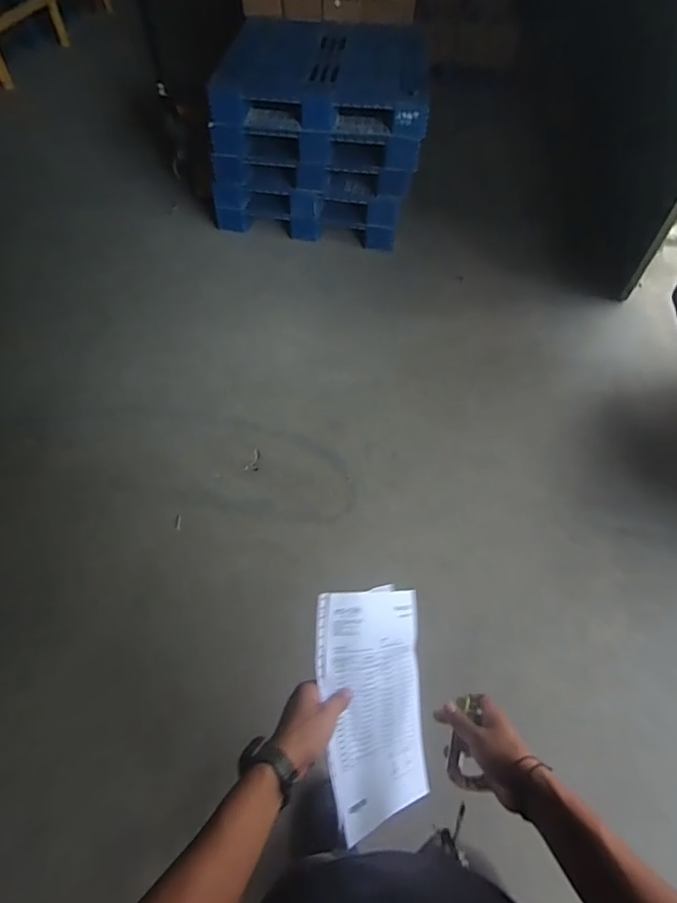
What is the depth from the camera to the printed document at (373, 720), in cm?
70.1
